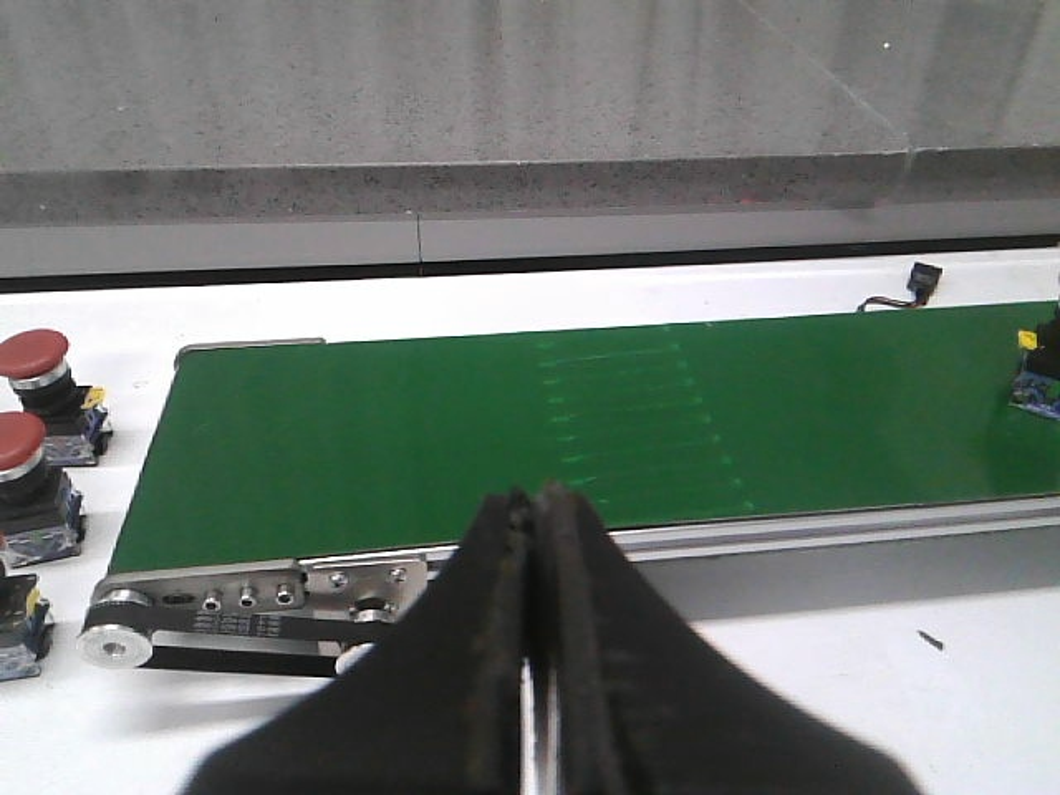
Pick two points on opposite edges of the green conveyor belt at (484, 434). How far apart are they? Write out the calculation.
True size ≈ 43.0 cm
Endpoints: (147, 463), (1005, 390)
Apparent size = √((1005 - 147)² + (463 - 390)²) = 861 px
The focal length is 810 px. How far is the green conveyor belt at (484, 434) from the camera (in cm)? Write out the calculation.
Depth = focal length · true size / apparent size = 810 · 43.0 / 861 = 40.5 cm
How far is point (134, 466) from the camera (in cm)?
46.8
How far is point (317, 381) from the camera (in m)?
0.42
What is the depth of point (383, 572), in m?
0.34
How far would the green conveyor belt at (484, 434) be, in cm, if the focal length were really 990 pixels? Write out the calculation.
Depth = focal length · true size / apparent size = 990 · 43.0 / 861 = 49.4 cm
